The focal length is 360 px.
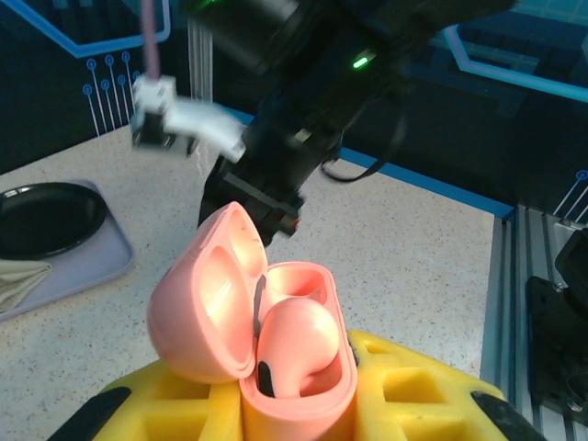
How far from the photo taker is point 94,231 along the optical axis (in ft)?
1.471

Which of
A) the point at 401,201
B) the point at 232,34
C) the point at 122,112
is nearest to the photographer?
the point at 232,34

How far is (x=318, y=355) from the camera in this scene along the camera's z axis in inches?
2.48

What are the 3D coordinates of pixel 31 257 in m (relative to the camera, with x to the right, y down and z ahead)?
(-0.296, 0.043, 0.400)

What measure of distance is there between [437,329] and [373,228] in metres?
0.184

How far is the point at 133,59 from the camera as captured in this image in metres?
0.679

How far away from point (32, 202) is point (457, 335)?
22.34 inches

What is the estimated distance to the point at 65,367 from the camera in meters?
0.329

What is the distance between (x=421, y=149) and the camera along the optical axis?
2.311ft

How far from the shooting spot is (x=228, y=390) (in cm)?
6.1

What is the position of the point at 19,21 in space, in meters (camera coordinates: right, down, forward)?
(-0.383, -0.277, 0.496)

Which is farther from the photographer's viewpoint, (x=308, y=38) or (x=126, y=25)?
(x=126, y=25)

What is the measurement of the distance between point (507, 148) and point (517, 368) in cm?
39.8

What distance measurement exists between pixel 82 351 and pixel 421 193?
56.6 centimetres

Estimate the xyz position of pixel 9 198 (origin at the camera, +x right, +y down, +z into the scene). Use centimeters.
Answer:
(-37.0, -2.7, 46.0)

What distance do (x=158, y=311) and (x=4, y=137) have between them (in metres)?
0.643

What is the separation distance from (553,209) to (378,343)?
72.6 cm

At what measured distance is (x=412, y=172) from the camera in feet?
2.402

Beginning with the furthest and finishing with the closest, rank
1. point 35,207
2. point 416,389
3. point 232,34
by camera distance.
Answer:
1. point 35,207
2. point 232,34
3. point 416,389

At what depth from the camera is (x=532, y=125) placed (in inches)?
23.43

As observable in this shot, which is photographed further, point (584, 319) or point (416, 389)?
point (584, 319)

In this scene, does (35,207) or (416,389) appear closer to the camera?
(416,389)

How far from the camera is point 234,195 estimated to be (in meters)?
0.225
